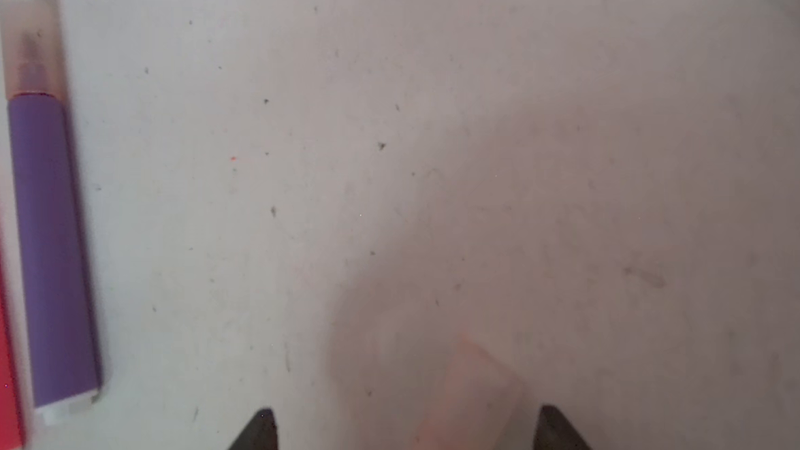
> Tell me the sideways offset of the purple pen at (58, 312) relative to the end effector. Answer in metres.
Left 0.101 metres
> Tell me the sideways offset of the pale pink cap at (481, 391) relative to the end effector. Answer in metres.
Right 0.020 metres
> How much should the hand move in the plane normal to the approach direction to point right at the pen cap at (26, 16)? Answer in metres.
Left 0.132 metres, up 0.061 metres
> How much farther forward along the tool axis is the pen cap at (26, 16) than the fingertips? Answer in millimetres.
112 millimetres
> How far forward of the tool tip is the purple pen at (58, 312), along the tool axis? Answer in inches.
1.8 inches
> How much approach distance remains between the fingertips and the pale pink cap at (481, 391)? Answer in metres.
0.010 metres
